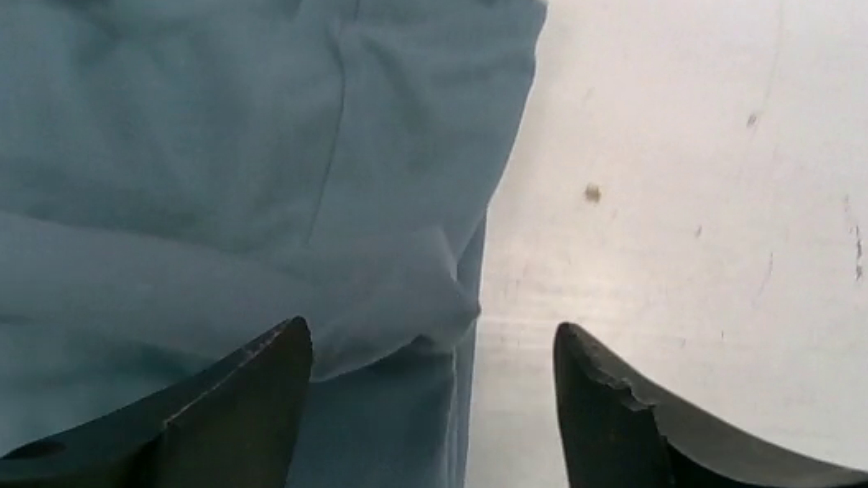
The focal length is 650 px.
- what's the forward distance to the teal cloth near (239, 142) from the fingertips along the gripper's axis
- 88 millimetres
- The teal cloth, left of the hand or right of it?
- Left
